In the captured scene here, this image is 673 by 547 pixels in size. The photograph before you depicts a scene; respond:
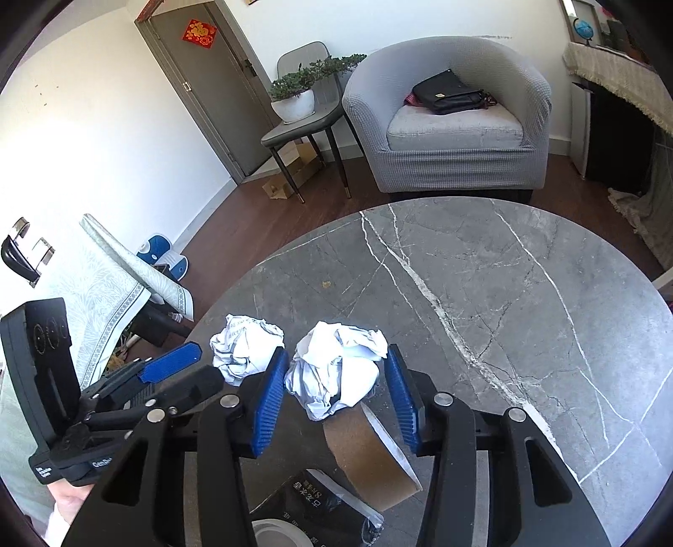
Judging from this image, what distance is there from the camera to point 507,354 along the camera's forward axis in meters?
0.123

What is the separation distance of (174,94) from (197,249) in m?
1.385

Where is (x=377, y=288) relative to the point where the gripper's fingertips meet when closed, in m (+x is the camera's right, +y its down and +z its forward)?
(0.030, -0.034, 0.060)

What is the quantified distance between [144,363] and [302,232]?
3.610ft

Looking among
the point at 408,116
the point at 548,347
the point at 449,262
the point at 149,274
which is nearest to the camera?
the point at 548,347

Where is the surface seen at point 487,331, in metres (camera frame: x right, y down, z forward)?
(0.093, 0.029, 0.137)

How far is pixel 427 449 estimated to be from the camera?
63 mm

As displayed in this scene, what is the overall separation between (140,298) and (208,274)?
0.878 metres

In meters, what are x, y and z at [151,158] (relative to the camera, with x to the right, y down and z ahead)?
(-1.400, -0.949, 1.413)

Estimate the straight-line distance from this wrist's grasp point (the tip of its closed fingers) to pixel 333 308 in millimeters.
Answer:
67

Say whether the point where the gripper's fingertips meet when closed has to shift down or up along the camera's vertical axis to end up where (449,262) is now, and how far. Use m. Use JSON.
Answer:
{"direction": "up", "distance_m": 0.053}

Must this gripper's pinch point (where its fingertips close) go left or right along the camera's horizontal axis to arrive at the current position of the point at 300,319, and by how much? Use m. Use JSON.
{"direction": "left", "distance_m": 0.028}

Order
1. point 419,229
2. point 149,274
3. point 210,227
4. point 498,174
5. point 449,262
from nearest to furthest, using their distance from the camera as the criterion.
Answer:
point 449,262
point 419,229
point 149,274
point 498,174
point 210,227

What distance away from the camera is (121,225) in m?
1.337

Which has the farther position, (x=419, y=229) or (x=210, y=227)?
(x=210, y=227)

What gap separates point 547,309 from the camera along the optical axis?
125 mm

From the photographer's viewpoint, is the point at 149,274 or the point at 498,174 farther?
the point at 498,174

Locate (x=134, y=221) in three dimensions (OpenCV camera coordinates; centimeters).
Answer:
(-146.7, -45.3, 142.3)

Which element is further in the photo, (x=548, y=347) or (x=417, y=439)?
(x=548, y=347)

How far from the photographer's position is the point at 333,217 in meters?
1.200

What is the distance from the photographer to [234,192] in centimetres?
205.5

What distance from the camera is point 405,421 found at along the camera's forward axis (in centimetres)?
7.7

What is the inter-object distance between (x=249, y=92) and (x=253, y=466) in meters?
2.798

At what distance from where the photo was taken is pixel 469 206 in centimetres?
20.4

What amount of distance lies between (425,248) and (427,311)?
5.7cm

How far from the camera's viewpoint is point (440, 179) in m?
0.822

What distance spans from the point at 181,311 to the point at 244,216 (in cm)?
114.8
